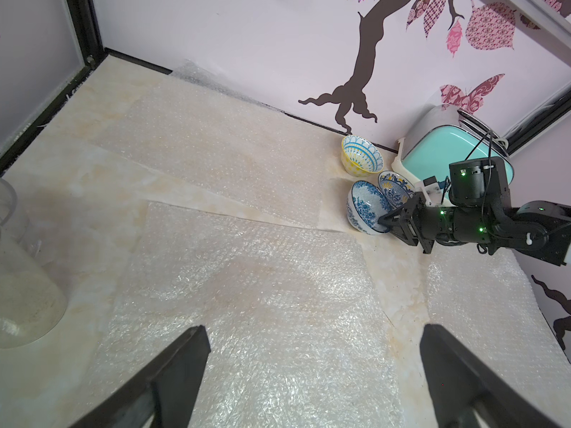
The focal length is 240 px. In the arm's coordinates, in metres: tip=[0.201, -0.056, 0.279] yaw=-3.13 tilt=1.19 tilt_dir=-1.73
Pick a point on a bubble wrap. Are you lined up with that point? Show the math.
Bubble wrap: at (275, 287)
Spot straight below the gripper: (228, 391)
Offset right in the picture ≈ 0.045 m
Offset up in the picture ≈ 0.124 m
Picture right, in the arm's axes = (cos(yaw), sin(yaw)) = (cos(-3.13), sin(-3.13)) = (-1.000, -0.012)
Picture up, in the arm's axes = (-sin(yaw), cos(yaw)) = (0.012, -1.000)
Move = offset right * picture right + offset up * picture up = 0.045 * (-1.000, -0.012) + 0.124 * (0.012, -1.000) = (-0.044, -0.125) m
New position = tip + move = (0.201, -0.056) + (-0.044, -0.125) = (0.157, -0.181) m
Distance to move = sqrt((-0.044)^2 + (-0.125)^2) = 0.133 m
Lined up (within 0.02 m)? 0.133 >= 0.02, so no
